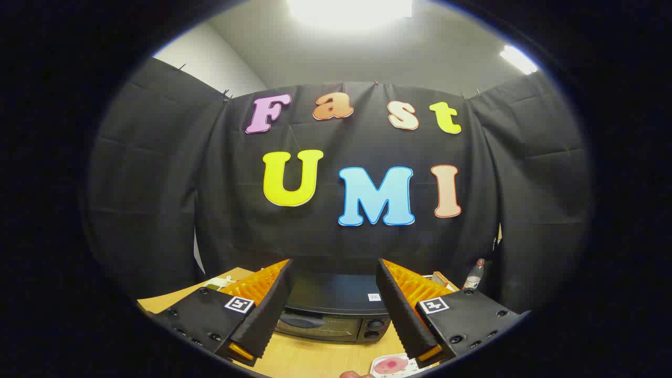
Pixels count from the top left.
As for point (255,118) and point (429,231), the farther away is point (255,118).
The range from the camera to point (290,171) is 737 mm.
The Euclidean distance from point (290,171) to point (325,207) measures 245 mm.
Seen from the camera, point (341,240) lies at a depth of 682 mm.
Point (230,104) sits 840 mm from the camera.
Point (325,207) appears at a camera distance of 706 mm.
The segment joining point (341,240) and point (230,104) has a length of 1246 mm.
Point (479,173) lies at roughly 652 mm from the camera.
